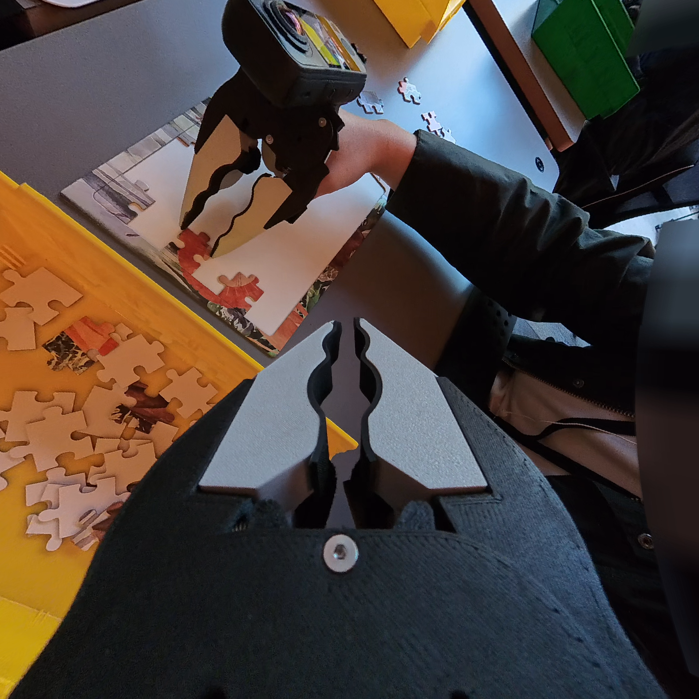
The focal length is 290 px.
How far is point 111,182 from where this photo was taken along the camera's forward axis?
0.829ft

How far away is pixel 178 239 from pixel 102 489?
0.703 feet

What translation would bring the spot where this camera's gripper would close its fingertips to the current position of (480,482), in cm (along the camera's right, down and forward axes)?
(3.0, 4.4, -8.8)

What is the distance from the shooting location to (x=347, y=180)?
0.284m

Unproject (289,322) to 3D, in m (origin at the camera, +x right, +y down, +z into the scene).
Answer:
(-0.065, -0.029, 0.315)

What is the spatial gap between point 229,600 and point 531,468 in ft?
0.215

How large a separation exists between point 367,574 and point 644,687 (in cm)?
3.9

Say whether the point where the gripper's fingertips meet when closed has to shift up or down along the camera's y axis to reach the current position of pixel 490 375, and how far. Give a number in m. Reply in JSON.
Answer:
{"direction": "down", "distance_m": 0.053}

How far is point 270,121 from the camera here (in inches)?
8.59

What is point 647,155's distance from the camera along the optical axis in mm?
872

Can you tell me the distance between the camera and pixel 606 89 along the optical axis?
0.705 m

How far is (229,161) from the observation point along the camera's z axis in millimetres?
235

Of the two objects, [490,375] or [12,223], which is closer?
[12,223]

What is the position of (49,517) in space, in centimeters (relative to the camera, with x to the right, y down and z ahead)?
(-20.6, 11.6, 20.1)

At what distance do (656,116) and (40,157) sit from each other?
1332 millimetres

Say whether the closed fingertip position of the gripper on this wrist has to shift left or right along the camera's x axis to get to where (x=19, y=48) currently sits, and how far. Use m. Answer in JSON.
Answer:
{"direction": "left", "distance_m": 0.263}

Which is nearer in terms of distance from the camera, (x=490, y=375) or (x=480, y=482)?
(x=480, y=482)

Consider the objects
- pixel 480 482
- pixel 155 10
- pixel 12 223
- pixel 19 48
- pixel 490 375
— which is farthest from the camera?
pixel 490 375

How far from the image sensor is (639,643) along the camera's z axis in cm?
23.8

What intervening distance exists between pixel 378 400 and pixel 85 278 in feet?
0.817

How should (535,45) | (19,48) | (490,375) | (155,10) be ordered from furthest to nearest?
(535,45), (490,375), (155,10), (19,48)

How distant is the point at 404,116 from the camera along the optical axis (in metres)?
0.452

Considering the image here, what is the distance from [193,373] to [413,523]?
253 millimetres

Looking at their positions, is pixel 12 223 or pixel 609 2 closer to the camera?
pixel 12 223

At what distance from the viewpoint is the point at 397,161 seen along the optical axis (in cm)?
30.5

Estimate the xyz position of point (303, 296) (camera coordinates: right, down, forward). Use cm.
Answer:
(-5.1, -6.0, 32.7)

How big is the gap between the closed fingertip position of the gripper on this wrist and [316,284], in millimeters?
197
